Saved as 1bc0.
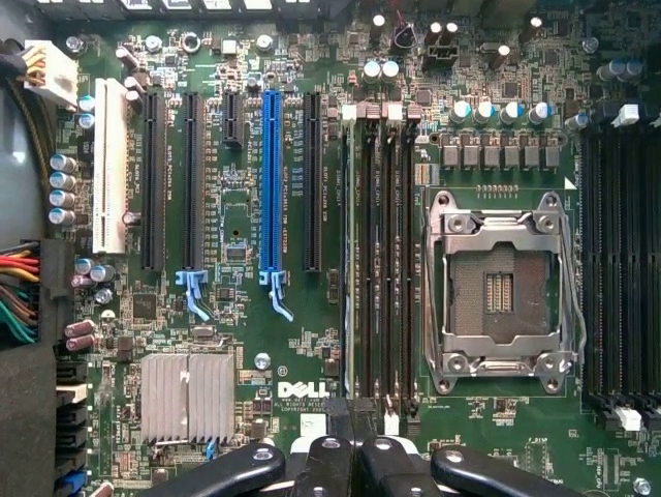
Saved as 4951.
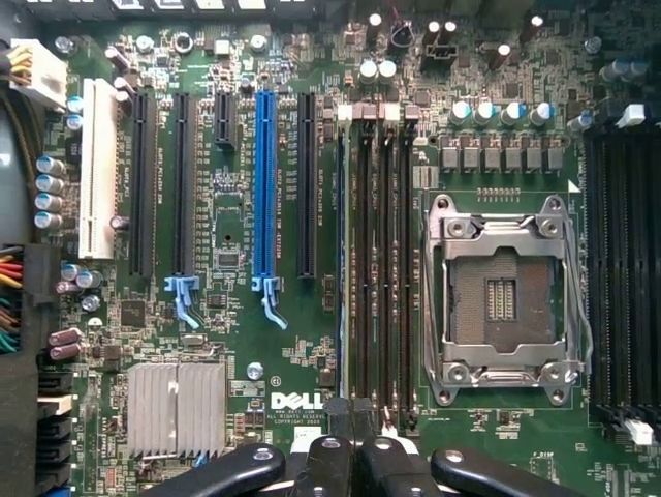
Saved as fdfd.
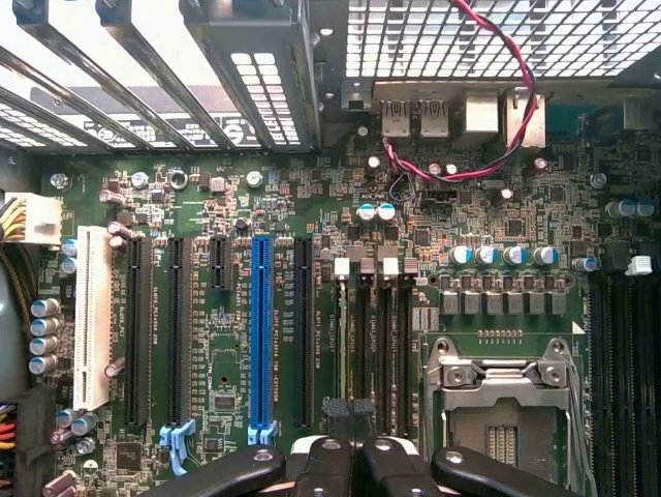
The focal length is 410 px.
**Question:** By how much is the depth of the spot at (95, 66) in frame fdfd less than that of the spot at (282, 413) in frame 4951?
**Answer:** 81 millimeters

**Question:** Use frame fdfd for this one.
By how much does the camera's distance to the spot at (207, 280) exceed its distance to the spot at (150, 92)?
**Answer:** ~64 millimeters

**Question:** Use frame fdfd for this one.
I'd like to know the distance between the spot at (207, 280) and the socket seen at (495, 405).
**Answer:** ~154 millimeters

